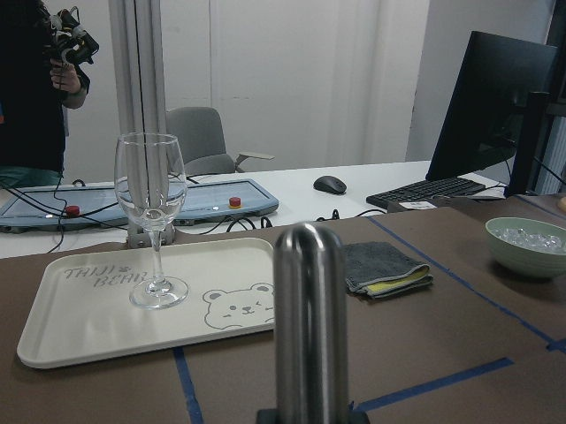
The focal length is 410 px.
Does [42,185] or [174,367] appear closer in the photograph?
[174,367]

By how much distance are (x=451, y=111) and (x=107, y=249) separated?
2.349 feet

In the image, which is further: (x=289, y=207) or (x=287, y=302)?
(x=289, y=207)

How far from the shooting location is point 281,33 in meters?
2.60

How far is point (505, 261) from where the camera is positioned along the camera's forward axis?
59.4cm

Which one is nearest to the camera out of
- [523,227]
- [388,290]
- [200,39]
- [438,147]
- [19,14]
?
[388,290]

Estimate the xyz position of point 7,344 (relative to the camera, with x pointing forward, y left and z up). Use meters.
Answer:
(0.420, 0.283, -0.133)

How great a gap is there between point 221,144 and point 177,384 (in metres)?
1.98

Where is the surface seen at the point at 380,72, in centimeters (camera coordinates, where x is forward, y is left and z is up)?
(247.2, -58.5, 85.2)

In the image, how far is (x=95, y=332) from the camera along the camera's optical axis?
0.44 metres

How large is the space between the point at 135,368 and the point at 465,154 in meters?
0.87

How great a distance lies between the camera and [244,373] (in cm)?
39.8

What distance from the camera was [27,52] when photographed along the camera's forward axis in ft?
4.10

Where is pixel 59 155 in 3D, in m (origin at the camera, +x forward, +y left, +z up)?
(1.484, 0.808, 0.215)

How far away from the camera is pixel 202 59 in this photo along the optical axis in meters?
2.50

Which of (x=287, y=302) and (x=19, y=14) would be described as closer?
(x=287, y=302)

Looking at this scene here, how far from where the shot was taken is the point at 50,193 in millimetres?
1083

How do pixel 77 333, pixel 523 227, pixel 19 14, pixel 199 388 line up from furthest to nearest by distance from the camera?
pixel 19 14, pixel 523 227, pixel 77 333, pixel 199 388

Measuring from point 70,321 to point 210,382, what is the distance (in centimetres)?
18.5

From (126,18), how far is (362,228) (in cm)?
49.5

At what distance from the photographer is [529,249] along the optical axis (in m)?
0.56

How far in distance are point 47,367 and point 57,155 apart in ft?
4.20

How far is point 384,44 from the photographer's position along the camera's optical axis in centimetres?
241.5
